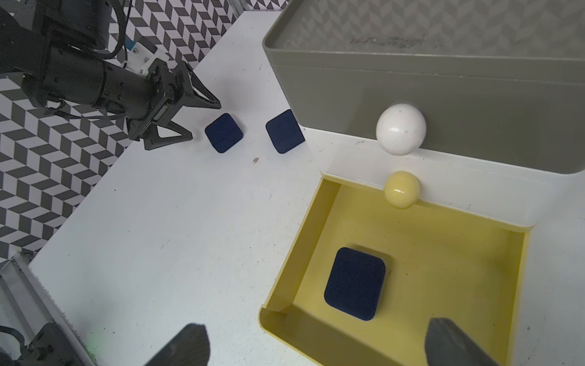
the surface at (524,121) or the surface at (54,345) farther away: The surface at (54,345)
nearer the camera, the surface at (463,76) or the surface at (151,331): The surface at (463,76)
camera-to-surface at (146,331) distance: 35.2 cm
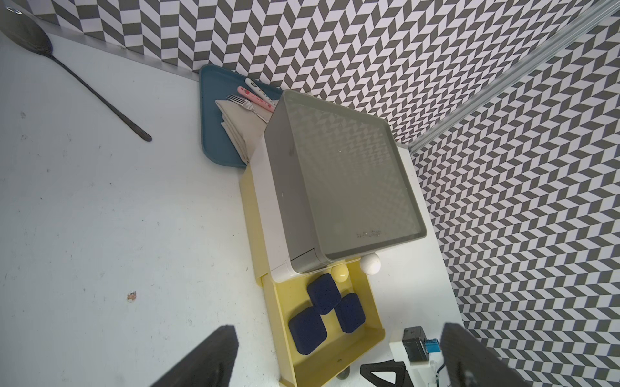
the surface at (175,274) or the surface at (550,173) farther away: The surface at (550,173)
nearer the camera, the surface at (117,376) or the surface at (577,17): The surface at (117,376)
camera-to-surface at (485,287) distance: 72.9 cm
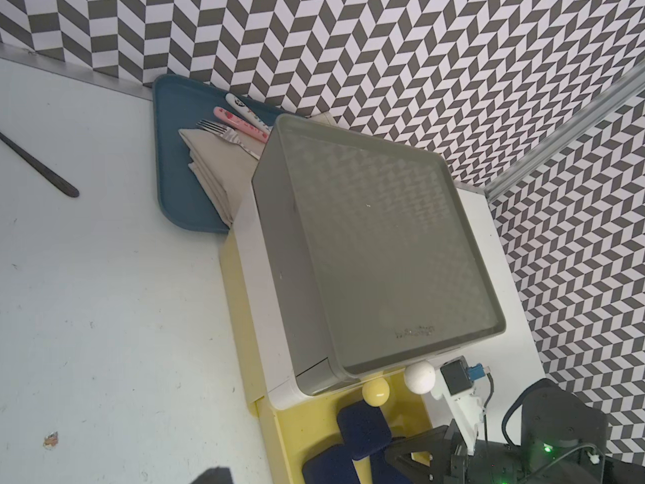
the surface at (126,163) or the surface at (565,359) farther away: The surface at (565,359)
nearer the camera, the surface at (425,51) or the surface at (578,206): The surface at (425,51)
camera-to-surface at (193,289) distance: 41.3 cm
